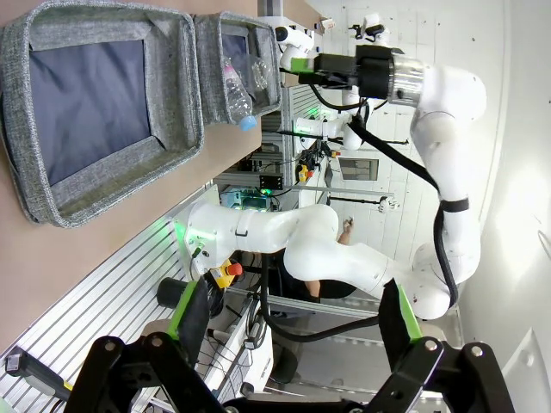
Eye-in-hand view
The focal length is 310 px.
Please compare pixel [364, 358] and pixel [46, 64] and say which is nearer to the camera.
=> Pixel [46, 64]
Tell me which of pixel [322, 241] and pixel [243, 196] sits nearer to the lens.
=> Pixel [322, 241]
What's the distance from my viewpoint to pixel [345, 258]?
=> Roughly 2.3 feet
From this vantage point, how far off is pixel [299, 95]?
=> Roughly 6.3 feet
